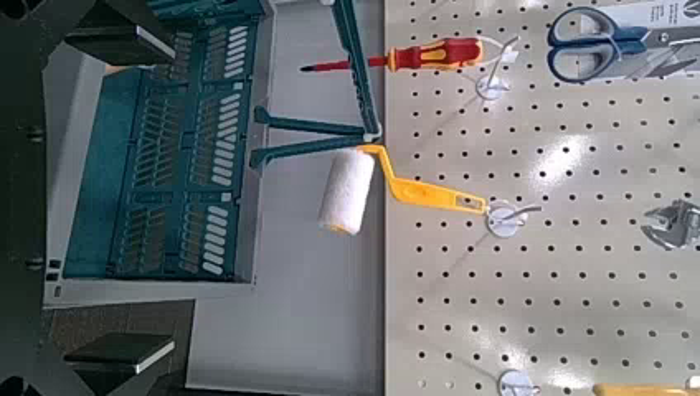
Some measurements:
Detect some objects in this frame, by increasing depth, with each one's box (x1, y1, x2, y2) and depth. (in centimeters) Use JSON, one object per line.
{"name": "yellow paint roller", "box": [319, 145, 487, 234], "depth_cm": 33.1}
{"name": "blue scissors", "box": [548, 7, 700, 82], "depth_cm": 34.8}
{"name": "yellow handle", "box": [358, 145, 487, 214], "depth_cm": 34.9}
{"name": "teal plastic crate", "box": [63, 0, 262, 282], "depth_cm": 35.2}
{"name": "red screwdriver", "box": [300, 38, 482, 73], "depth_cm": 37.7}
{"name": "beige pegboard", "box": [386, 0, 700, 396], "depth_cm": 37.8}

